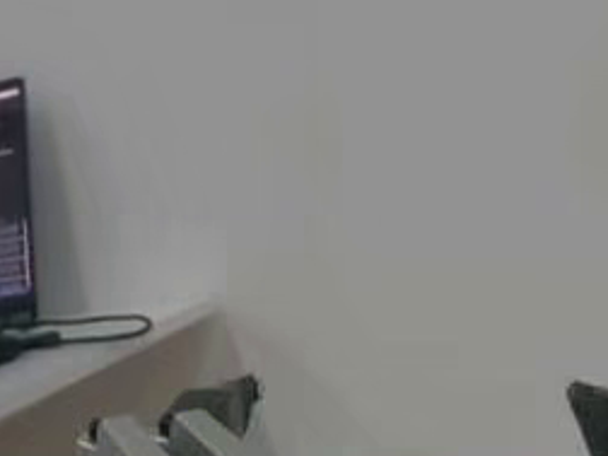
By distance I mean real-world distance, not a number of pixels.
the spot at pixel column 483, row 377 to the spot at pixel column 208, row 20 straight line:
45.3 centimetres.
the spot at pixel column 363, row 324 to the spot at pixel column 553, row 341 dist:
18.5 centimetres.
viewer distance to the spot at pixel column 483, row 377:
75.0 centimetres.
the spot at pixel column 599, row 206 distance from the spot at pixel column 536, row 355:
15.1 centimetres.
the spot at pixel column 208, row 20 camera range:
82.7 centimetres.
